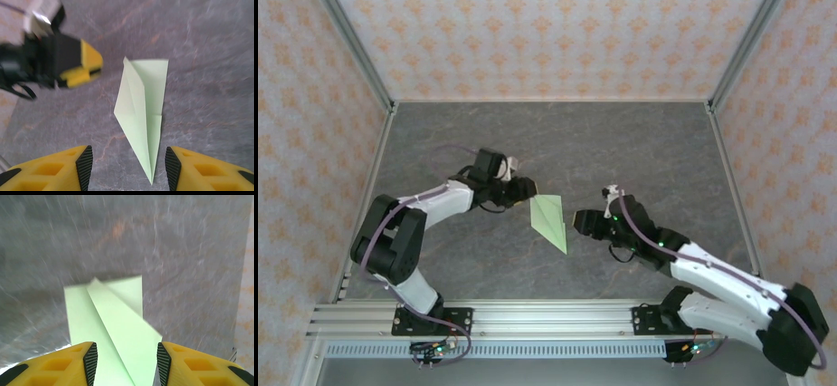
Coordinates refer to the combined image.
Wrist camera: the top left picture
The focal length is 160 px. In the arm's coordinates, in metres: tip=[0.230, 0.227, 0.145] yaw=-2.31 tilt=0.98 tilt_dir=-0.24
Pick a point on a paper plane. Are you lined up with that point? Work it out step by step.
Paper plane: pixel (142, 115)
Going straight down, the gripper lands at: (191, 152)
Gap right in the picture ~ -0.069 m
Gap up in the picture ~ 0.058 m
Picture right, in the arm's axes = (cos(yaw), sin(yaw)) = (cos(-2.31), sin(-2.31)) = (-0.674, -0.739)
Picture up, in the arm's axes = (-sin(yaw), cos(yaw)) = (0.739, -0.674)
Move = gap right * picture right + gap up * picture up = -0.069 * (-0.674, -0.739) + 0.058 * (0.739, -0.674) = (0.089, 0.012) m
New position = tip + move = (0.230, 0.227) + (0.089, 0.012) = (0.319, 0.239) m
Distance to move = sqrt(0.089**2 + 0.012**2) = 0.090 m
Lined up (within 0.02 m)? 0.090 >= 0.02, so no
